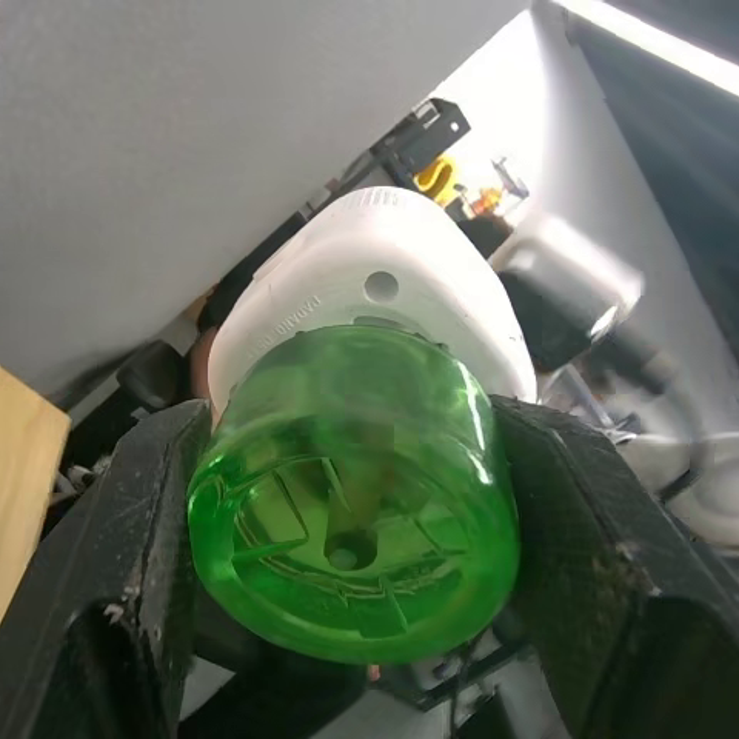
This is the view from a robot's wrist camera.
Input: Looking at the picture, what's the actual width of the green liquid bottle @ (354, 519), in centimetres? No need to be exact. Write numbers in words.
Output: Four centimetres.
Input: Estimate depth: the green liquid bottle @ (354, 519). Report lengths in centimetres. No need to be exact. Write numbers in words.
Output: Eight centimetres.
